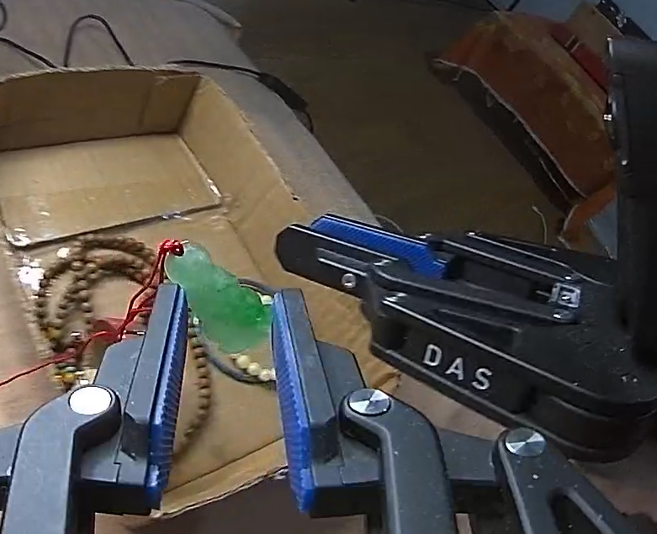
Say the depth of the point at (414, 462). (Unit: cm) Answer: 7.5
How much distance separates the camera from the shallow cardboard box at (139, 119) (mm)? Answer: 350
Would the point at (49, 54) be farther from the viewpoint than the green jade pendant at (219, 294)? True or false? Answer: true
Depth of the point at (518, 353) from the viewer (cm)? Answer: 12.1
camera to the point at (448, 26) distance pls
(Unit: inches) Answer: 79.9
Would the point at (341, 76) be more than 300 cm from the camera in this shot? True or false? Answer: false
